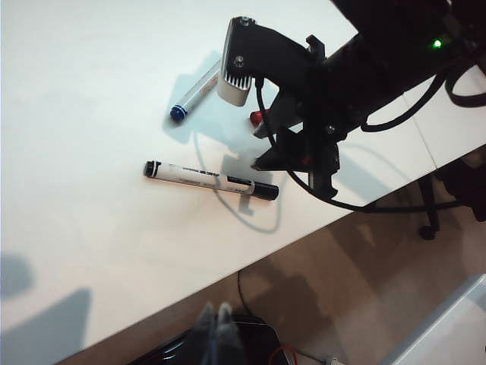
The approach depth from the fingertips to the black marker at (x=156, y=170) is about 22.4 cm.
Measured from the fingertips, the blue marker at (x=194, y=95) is 31.3 cm away.
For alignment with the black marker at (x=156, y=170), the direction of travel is left.
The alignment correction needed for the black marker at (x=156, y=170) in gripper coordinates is 8.1 cm to the left and 6.7 cm down.
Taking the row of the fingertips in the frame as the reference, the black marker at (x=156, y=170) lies above it.
